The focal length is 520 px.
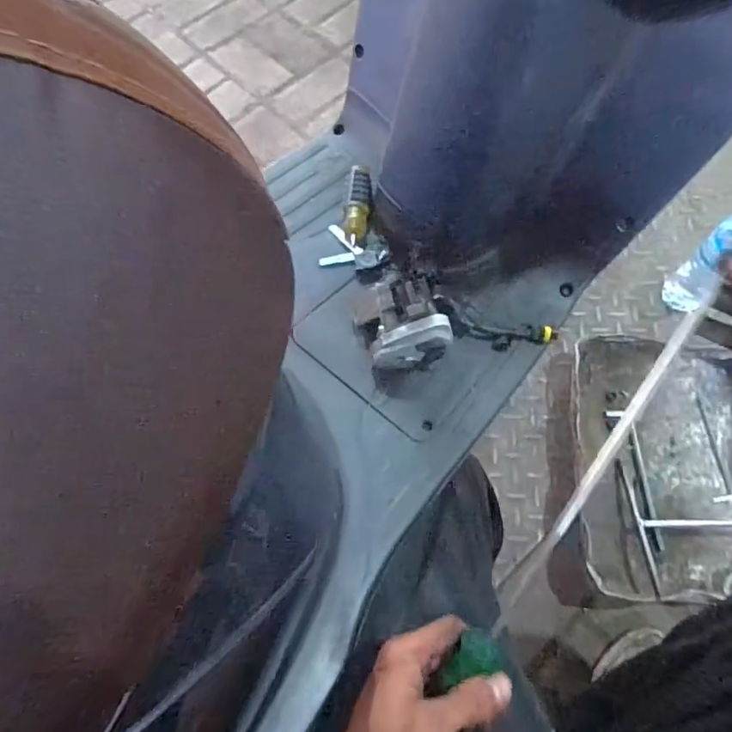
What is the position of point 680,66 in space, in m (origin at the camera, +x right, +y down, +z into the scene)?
(0.270, -0.257, 0.444)

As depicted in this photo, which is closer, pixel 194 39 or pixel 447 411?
pixel 447 411

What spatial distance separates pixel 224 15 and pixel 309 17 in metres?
0.21

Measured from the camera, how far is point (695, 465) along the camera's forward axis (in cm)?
78.5

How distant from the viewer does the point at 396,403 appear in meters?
0.51

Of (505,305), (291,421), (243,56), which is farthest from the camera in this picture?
(243,56)

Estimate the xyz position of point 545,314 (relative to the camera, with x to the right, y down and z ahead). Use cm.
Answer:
(20.0, -5.8, 57.4)

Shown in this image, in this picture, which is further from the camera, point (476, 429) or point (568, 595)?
point (568, 595)

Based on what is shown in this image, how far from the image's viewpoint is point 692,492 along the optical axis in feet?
2.51

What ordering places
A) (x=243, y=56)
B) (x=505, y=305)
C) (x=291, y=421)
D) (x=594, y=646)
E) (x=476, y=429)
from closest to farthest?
(x=291, y=421) < (x=476, y=429) < (x=505, y=305) < (x=594, y=646) < (x=243, y=56)

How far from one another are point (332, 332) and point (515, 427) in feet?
1.35

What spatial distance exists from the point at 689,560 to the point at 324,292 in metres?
0.65

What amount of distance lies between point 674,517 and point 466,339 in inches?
18.40

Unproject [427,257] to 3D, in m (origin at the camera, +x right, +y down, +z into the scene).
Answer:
(0.066, -0.117, 0.558)

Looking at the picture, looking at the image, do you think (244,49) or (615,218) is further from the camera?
(244,49)

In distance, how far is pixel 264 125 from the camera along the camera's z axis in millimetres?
1123

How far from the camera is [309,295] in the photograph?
55.7 cm

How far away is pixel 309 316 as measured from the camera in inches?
21.30

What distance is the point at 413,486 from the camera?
466 millimetres

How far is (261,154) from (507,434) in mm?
747

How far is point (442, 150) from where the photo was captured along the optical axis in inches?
20.65

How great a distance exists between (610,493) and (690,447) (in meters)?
0.17

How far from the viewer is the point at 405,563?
0.49 m
